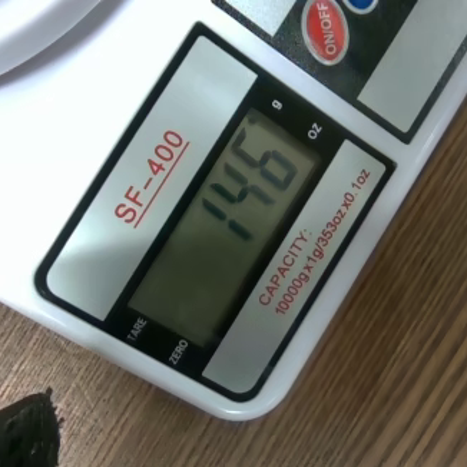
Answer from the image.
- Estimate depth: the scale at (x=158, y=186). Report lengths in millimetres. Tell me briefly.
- The scale at (x=158, y=186) is at a depth of 101 mm.
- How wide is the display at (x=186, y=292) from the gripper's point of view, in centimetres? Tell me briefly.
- Side to side, the width of the display at (x=186, y=292) is about 2.0 cm.
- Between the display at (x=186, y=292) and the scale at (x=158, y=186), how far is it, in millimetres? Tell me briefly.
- The display at (x=186, y=292) lies at a distance from the scale at (x=158, y=186) of about 24 mm.
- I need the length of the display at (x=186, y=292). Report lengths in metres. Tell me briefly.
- The length of the display at (x=186, y=292) is about 0.051 m.
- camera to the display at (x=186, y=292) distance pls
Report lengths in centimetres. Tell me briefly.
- The camera sees the display at (x=186, y=292) at a depth of 10.4 cm.
